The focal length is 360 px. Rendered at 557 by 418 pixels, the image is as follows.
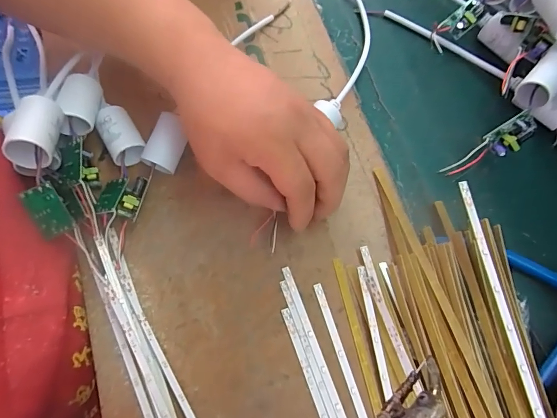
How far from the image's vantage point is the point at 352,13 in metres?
0.351

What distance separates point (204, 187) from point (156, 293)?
3.58 inches

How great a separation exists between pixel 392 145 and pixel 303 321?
0.167 meters

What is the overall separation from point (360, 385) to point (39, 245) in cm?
24.0

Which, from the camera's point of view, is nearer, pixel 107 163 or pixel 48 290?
pixel 48 290

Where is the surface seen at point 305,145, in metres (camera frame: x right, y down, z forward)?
(0.017, -0.040, 0.227)

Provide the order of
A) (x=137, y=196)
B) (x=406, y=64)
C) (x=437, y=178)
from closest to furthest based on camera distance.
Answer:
(x=137, y=196), (x=437, y=178), (x=406, y=64)

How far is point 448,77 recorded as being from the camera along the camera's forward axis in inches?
13.10

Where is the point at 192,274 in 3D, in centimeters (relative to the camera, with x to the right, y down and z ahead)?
(-6.6, 5.0, 27.6)

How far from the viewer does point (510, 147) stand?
28.3cm

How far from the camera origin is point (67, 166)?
26.4 centimetres

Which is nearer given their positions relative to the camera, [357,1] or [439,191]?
[439,191]

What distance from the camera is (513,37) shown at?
31.5 cm

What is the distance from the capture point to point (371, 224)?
0.951ft

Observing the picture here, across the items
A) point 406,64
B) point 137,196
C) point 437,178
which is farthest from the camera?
point 406,64

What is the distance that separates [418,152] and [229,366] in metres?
0.233

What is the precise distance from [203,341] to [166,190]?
0.125 meters

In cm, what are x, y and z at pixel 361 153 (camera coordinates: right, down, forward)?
(7.0, -4.7, 30.5)

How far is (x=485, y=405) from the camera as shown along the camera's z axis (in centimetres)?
22.3

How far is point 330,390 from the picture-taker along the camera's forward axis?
0.823 feet

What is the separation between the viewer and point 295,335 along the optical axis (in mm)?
264

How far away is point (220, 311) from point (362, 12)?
307 millimetres

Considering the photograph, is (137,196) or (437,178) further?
(437,178)
